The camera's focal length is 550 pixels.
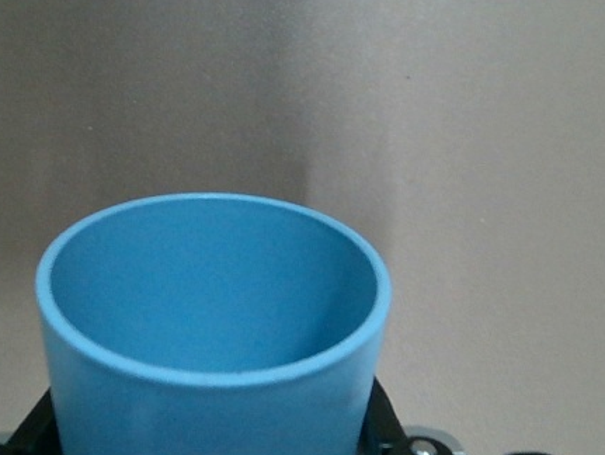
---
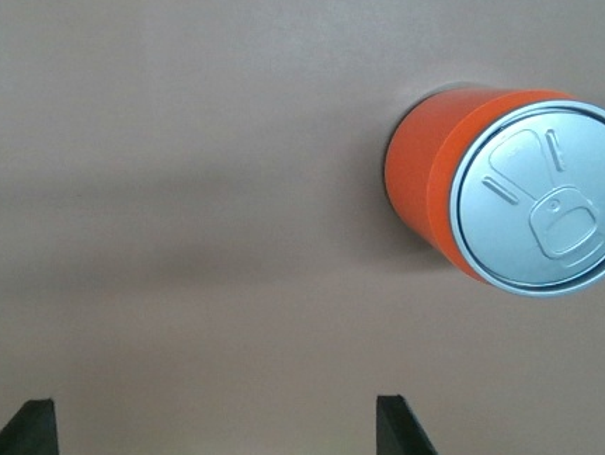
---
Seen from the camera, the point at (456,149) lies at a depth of 0.460 meters.
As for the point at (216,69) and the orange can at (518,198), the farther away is the point at (216,69).
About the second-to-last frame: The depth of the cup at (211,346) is 0.164 meters.
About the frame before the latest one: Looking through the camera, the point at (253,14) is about 0.189 meters away.
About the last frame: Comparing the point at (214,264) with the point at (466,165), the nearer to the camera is the point at (466,165).
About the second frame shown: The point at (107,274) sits 0.657 meters from the camera.
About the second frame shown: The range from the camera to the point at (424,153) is 0.511 meters.
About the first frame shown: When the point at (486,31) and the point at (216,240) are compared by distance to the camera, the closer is the point at (216,240).
